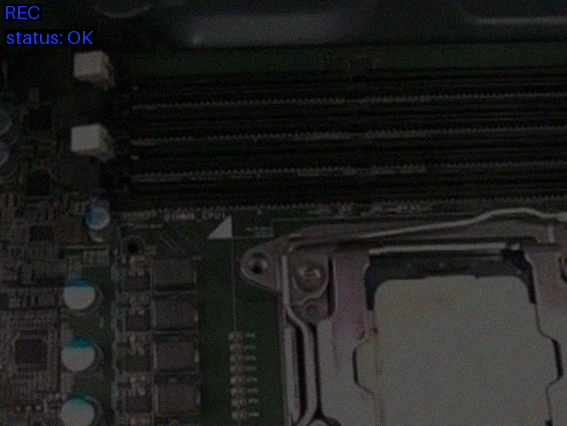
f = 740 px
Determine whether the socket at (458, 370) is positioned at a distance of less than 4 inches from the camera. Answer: No.
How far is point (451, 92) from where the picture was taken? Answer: 8.2 inches.
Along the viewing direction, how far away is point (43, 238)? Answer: 7.5 inches.
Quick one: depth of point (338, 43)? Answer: 8.4 inches.
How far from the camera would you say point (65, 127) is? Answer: 7.8 inches.
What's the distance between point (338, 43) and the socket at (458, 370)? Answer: 3.8 inches.
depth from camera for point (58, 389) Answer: 7.0 inches.
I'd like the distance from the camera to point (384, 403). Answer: 7.0 inches.
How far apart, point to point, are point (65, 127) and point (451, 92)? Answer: 4.2 inches.
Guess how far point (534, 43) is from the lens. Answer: 8.5 inches.
